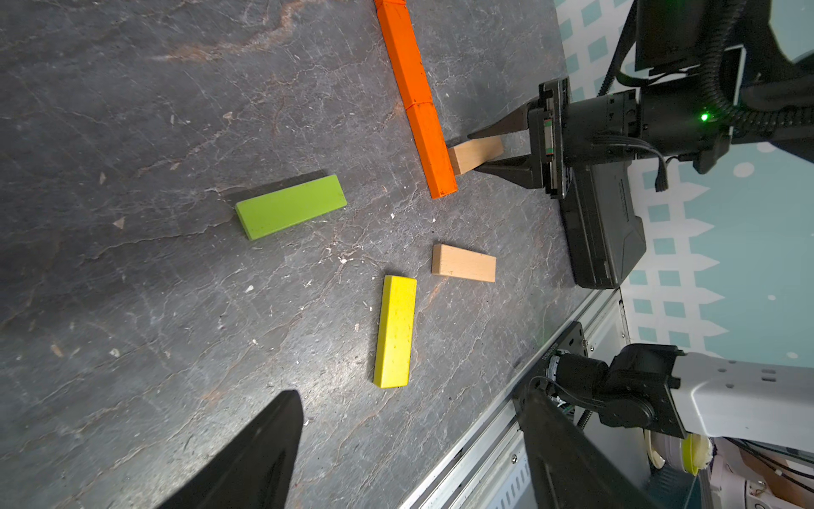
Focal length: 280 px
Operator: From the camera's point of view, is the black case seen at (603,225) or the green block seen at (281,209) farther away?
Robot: The black case
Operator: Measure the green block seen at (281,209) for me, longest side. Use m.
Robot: ~0.074 m
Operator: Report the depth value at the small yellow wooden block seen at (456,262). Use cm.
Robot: ~30.1 cm
